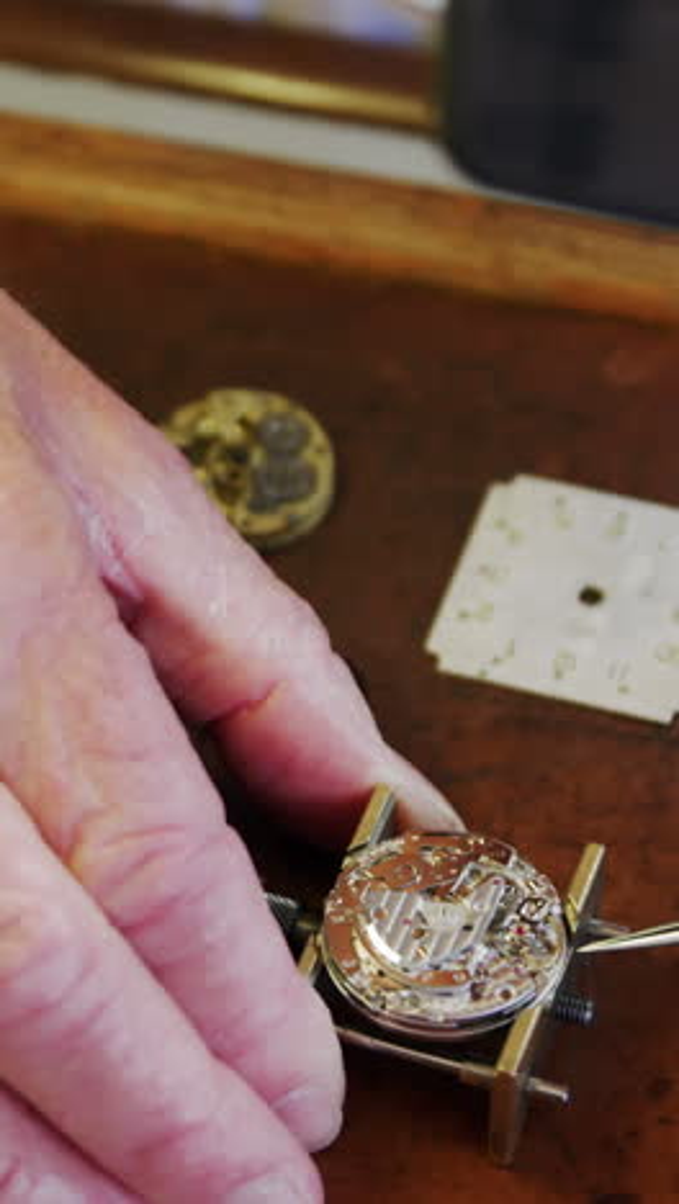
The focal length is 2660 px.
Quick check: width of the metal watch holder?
roughly 4.2 cm
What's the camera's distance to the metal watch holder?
roughly 31.5 cm
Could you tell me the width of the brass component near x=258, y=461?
roughly 2.6 cm
